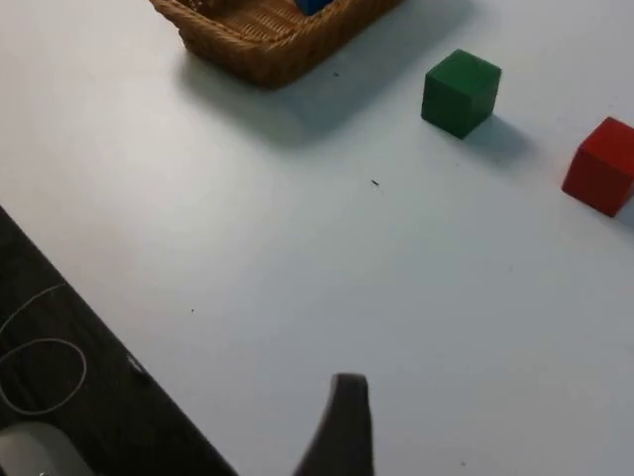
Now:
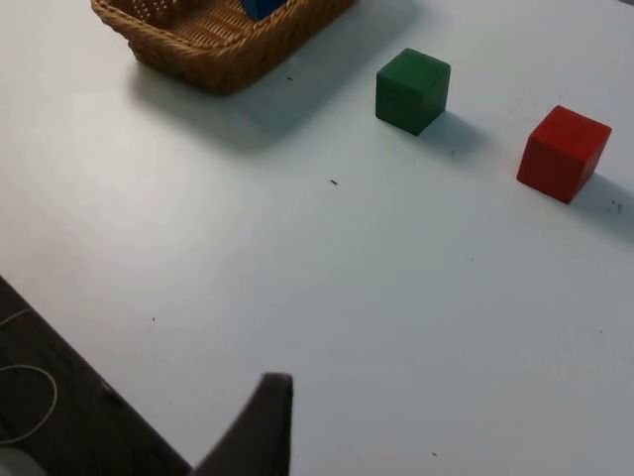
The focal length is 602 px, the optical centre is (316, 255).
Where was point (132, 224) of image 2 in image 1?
[175, 213]
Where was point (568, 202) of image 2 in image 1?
[612, 216]
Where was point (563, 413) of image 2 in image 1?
[597, 430]
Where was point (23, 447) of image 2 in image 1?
[50, 420]
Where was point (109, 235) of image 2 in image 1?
[153, 223]
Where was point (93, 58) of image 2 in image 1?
[143, 44]
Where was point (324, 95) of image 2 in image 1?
[370, 93]
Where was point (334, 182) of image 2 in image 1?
[375, 183]
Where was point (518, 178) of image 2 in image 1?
[563, 189]
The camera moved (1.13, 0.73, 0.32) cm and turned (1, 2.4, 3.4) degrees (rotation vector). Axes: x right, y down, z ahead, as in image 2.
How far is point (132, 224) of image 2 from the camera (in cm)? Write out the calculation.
Same point in image 1: (175, 213)
Lens distortion: small
Without the rotation = (175, 213) rotated by (-1, -2.4, -3.4) degrees = (146, 232)
Disparity in x = 146 - 132 = 14 px
Pixels from centre = 146 - 316 = -170 px
Depth = (focal length * move right - pixels from centre * move ahead) / disparity = (602 * 1.13 - (-170) * 0.32) / 14 = (680.26 - (-54.4)) / 14 = 734.66 / 14 = 52.5 cm
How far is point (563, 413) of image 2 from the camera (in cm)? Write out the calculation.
Same point in image 1: (597, 430)
Lens distortion: small
Without the rotation = (597, 430) rotated by (-1, -2.4, -3.4) degrees = (578, 422)
Disparity in x = 578 - 563 = 15 px
Pixels from centre = 578 - 316 = 262 px
Depth = (focal length * move right - pixels from centre * move ahead) / disparity = (602 * 1.13 - 262 * 0.32) / 15 = (680.26 - 83.84) / 15 = 596.42 / 15 = 39.8 cm
